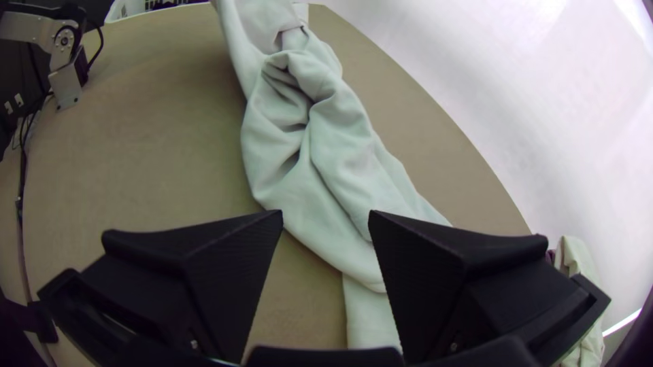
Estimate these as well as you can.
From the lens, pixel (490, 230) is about 29.6 cm away.
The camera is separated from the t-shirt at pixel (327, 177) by 19.9 cm.
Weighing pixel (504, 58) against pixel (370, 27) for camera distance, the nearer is pixel (504, 58).
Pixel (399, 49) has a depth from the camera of 54.4 cm.
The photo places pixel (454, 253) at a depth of 4.5 cm.
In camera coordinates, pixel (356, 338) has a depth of 16.0 cm.
